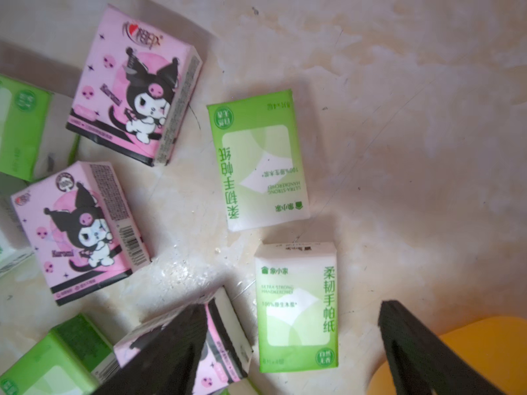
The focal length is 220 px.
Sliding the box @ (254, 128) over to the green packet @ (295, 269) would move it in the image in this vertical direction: down.
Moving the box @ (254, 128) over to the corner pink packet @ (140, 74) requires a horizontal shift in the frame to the left.
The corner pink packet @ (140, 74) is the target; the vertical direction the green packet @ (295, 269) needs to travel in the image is up.
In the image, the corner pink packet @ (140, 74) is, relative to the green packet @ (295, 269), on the left.
